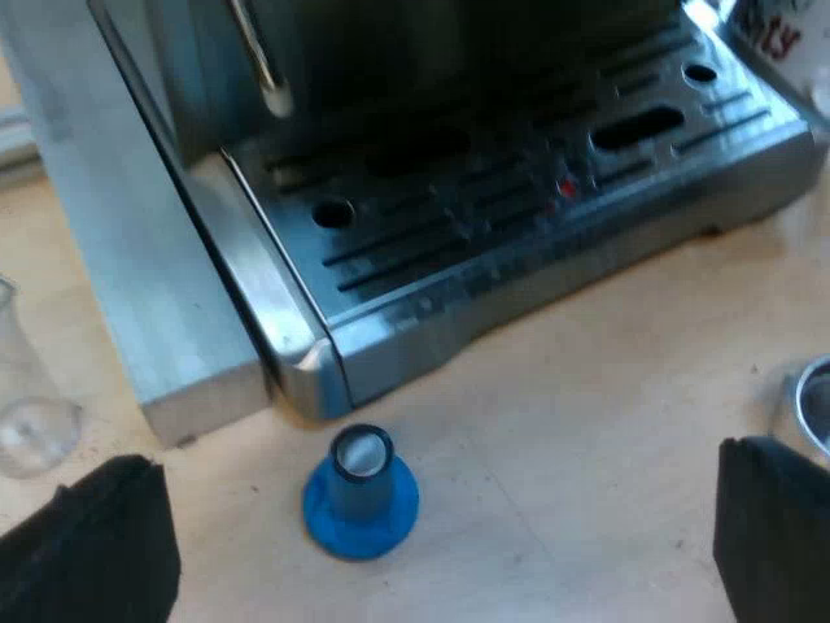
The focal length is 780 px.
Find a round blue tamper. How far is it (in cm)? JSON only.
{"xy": [361, 492], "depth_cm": 29.2}
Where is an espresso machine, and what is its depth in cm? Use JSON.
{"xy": [402, 174], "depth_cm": 37.3}
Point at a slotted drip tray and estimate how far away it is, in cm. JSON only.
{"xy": [563, 168], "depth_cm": 38.4}
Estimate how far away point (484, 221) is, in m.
0.36
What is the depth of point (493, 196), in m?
0.37
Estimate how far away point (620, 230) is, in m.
0.38
